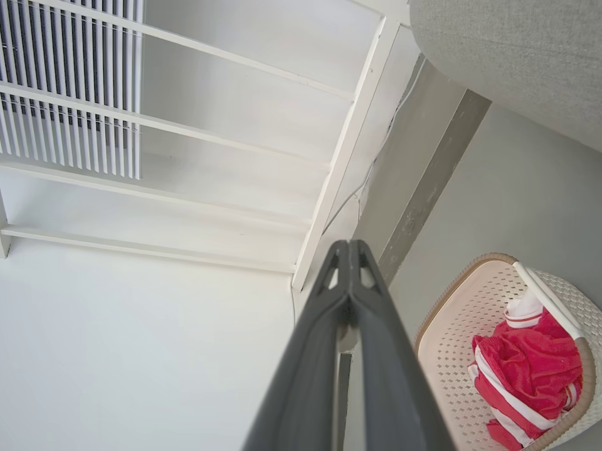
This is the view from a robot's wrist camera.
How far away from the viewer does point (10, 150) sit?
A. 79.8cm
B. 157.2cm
A
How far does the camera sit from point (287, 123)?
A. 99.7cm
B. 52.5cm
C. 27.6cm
A
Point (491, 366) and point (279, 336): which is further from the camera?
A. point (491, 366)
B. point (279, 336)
B
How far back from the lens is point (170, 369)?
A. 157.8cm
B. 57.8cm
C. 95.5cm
C
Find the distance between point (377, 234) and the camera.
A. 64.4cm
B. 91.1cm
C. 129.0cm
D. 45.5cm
B
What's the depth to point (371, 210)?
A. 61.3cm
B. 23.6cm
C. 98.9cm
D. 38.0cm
C
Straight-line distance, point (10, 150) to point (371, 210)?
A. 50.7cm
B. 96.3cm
B
